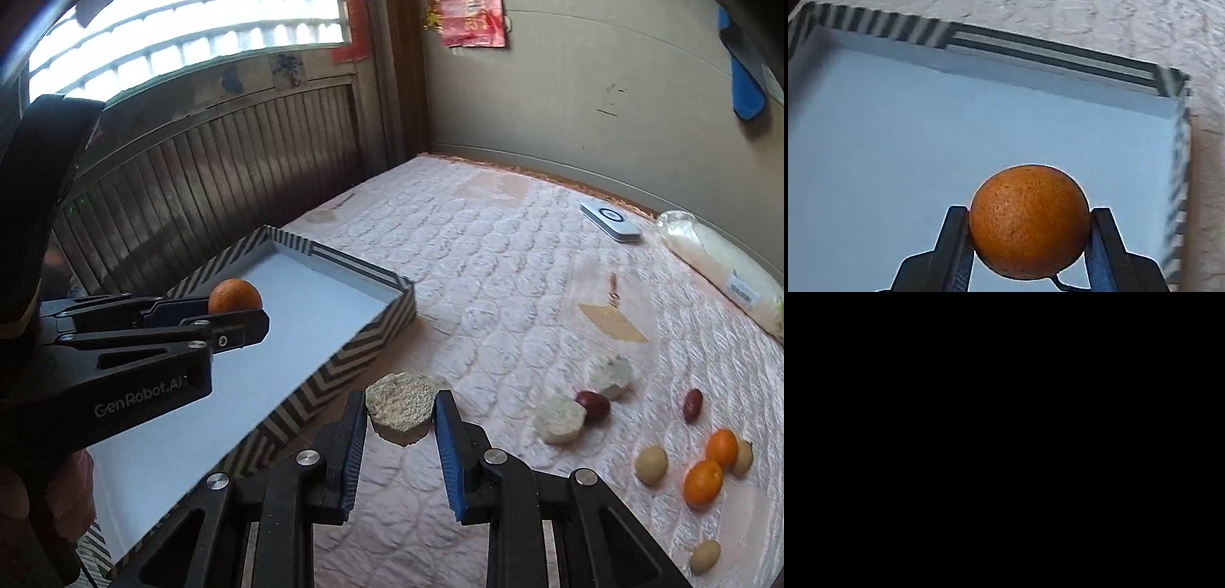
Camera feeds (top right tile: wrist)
The true width of the round orange fruit at x=1029, y=221 is 31 millimetres.
In camera coordinates, the round orange fruit at x=1029, y=221 has a depth of 102 millimetres.
The real-world distance between the white zigzag-rimmed cardboard tray at x=862, y=30 and the round orange fruit at x=1029, y=221 is approximately 190 millimetres.
